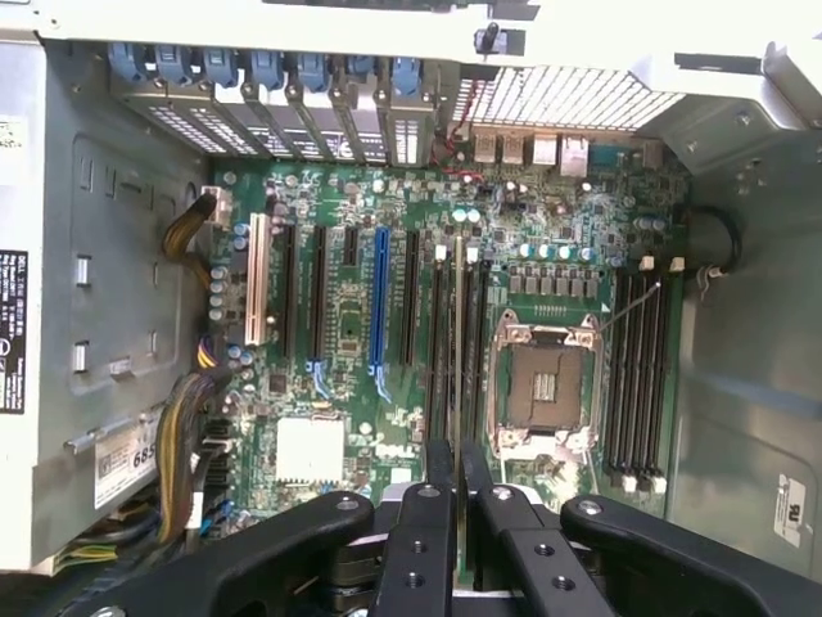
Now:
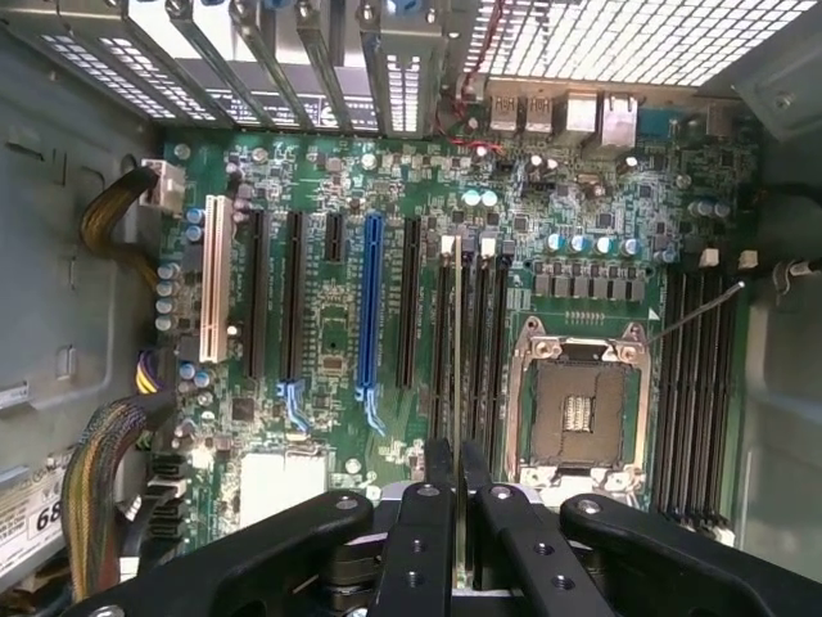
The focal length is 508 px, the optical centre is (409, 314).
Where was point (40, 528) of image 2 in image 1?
[135, 466]
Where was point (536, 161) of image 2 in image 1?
[510, 186]
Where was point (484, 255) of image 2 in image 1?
[470, 260]
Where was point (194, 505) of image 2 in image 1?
[238, 460]
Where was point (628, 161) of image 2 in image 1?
[584, 186]
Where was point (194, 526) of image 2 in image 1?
[238, 476]
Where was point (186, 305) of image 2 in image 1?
[232, 300]
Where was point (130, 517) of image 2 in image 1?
[192, 467]
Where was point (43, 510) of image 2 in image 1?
[136, 453]
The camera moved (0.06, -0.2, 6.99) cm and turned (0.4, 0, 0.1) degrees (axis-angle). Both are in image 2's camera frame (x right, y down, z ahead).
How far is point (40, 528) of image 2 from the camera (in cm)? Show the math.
Same point in image 1: (135, 466)
Lens distortion: small
Corrected for the turn = (135, 466) rotated by (-0.4, 0, -0.1) degrees = (135, 470)
Disparity in x = 135 − 40 = 95 px
Pixels from centre = 135 − 409 = -274 px
Depth = (focal length × move right − pixels from centre × move ahead) ÷ disparity = (508 × 0.06 − (-274) × 6.99) ÷ 95 = (30.48 − (-1915.26)) ÷ 95 = 1945.74 ÷ 95 = 20.5 cm
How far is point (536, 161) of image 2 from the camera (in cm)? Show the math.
Same point in image 1: (510, 186)
Lens distortion: small
Corrected for the turn = (510, 186) rotated by (-0.4, 0, -0.1) degrees = (510, 190)
Disparity in y = 190 − 161 = 29 px
Pixels from centre = 190 − 314 = -124 px
Depth = (focal length × move down − pixels from centre × move ahead) ÷ disparity = (508 × (-0.2) − (-124) × 6.99) ÷ 29 = (-101.6 − (-866.76)) ÷ 29 = 765.16 ÷ 29 = 26.4 cm
